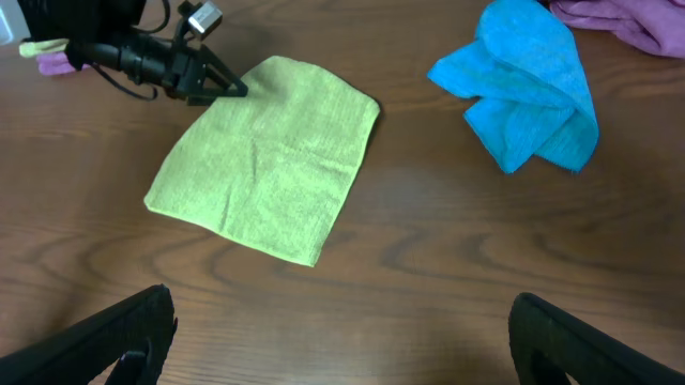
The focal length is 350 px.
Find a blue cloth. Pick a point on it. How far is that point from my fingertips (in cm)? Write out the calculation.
Where the fingertips would meet: at (338, 318), depth ≈ 9.5 cm
Blue cloth: at (517, 68), depth ≈ 45.7 cm
Ahead = object depth - fingertip depth = 45.7 - 9.5 = 36.2 cm
Right of the fingertips ≈ 23.6 cm
Down from the fingertips ≈ -19.6 cm
Distance = √(ahead² + right² + down²) = √(36.2² + 23.6² + (-19.6)²) = 47.5 cm
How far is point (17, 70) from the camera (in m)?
0.721
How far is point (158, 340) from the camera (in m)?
0.089
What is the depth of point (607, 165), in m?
0.405
